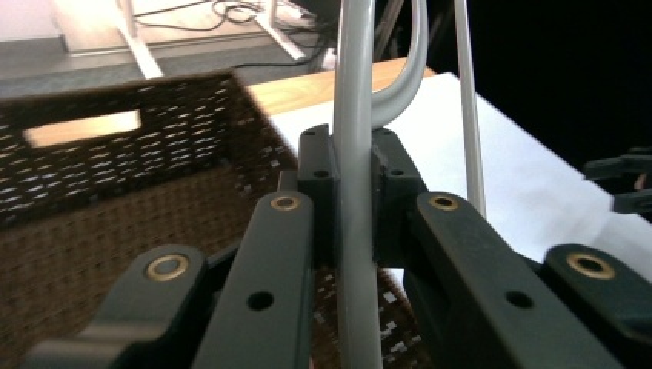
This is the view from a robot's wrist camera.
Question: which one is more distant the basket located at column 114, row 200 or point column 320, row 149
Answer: basket located at column 114, row 200

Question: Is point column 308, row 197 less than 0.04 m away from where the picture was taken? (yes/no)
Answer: No

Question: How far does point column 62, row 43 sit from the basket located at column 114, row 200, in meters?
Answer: 1.512

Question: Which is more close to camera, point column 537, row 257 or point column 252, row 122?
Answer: point column 252, row 122

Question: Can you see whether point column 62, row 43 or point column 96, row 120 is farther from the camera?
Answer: point column 62, row 43

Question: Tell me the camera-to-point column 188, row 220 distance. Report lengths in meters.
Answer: 0.334

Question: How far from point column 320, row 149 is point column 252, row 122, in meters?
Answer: 0.227

